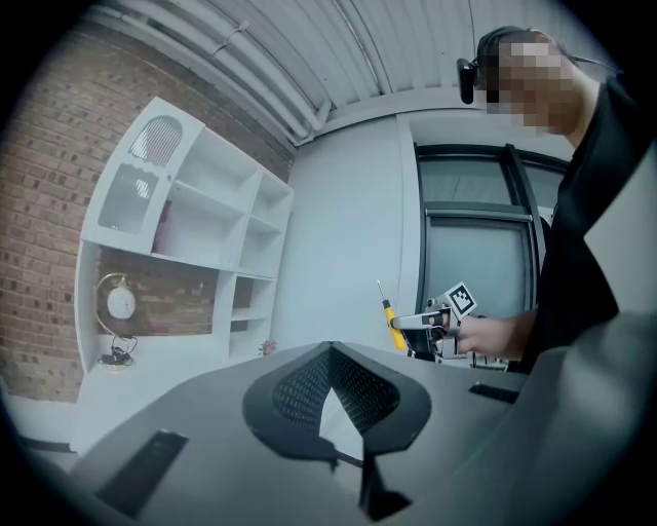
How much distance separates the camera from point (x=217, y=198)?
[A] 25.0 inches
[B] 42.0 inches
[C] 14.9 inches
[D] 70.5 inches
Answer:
[A] 25.0 inches
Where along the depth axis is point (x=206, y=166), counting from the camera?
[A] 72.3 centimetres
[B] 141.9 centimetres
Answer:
[A] 72.3 centimetres
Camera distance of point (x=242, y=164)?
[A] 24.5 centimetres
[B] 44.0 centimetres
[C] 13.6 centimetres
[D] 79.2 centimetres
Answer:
[D] 79.2 centimetres
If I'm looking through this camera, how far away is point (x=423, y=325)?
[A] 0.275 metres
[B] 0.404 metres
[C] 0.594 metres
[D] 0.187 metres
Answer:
[A] 0.275 metres
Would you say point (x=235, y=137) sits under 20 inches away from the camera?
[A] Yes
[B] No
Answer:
[B] No
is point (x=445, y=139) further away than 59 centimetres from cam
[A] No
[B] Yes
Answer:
[B] Yes
